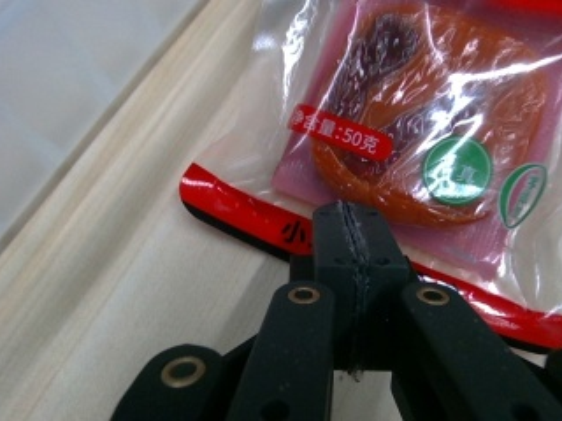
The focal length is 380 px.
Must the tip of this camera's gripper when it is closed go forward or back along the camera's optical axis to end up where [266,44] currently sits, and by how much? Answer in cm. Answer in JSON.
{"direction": "forward", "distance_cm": 2.9}

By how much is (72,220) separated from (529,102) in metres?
0.138

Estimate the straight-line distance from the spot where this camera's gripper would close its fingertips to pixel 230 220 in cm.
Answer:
3.4

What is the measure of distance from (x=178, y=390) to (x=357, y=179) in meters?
0.064

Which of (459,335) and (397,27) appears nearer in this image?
(459,335)

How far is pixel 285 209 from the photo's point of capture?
0.100 meters

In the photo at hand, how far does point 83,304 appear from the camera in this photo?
11.3 centimetres

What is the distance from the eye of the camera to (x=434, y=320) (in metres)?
0.060

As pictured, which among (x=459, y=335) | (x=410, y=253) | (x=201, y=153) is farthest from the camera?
(x=201, y=153)

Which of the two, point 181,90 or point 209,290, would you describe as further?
point 181,90

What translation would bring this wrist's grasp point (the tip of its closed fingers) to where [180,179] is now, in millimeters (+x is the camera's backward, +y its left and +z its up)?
(-13, 51, 17)

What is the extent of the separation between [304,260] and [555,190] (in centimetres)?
9.2

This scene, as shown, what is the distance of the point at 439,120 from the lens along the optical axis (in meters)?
0.098

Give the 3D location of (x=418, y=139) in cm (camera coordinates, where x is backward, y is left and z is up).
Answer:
(-9.7, -3.6, 1.9)

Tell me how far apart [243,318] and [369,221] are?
0.047m

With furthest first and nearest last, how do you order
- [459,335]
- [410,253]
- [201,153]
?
[201,153] > [410,253] > [459,335]

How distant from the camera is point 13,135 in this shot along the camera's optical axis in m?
0.100

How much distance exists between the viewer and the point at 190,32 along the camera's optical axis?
14.7 centimetres

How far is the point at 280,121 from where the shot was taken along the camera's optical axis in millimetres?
114

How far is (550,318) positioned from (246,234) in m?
0.084

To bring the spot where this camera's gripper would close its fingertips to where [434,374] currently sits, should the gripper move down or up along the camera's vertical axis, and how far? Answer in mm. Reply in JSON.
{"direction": "down", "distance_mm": 16}

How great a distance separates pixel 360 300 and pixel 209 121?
8.6 centimetres

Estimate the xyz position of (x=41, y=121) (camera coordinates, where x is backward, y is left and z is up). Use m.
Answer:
(-0.107, 0.064, 0.024)

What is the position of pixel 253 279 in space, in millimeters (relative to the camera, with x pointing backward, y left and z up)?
(-113, 8, -20)

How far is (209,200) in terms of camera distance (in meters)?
0.118

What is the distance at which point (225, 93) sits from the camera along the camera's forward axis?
13.6cm

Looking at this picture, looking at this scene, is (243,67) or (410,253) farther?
(243,67)
